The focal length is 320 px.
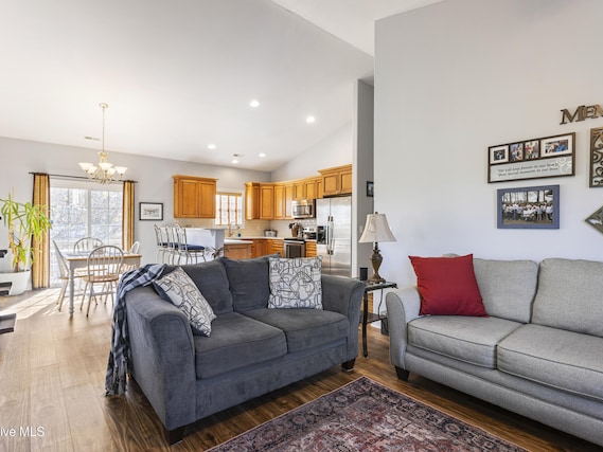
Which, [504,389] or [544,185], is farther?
[544,185]

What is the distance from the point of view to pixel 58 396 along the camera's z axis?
2170 millimetres

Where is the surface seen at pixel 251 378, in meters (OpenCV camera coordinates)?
(-0.32, 0.98, 2.04)

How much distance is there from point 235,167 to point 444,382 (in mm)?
7147

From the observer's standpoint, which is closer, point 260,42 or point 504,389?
point 504,389

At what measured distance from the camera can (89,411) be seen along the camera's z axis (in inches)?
79.3

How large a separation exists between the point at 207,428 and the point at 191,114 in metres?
5.01

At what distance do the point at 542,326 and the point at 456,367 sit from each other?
0.69 metres

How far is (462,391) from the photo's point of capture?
222 cm

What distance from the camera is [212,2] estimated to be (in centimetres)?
348

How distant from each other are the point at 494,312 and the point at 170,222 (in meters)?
6.40

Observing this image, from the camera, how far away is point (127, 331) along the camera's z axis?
7.36 feet

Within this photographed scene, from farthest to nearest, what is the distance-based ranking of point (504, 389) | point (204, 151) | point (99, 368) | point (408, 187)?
1. point (204, 151)
2. point (408, 187)
3. point (99, 368)
4. point (504, 389)

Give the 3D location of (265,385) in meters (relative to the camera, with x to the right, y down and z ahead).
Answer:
(-0.24, 1.06, 2.12)

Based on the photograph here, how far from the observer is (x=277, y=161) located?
8.34 meters

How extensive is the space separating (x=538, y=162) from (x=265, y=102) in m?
4.12

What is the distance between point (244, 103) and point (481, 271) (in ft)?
14.5

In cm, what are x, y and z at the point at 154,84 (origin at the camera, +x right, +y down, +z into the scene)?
(-214, -206, 455)

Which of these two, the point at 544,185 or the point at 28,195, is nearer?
the point at 544,185

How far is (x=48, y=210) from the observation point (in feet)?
18.5

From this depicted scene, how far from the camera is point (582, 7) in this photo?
257 centimetres

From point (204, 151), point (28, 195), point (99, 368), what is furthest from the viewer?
point (204, 151)

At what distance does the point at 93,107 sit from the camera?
4839 mm
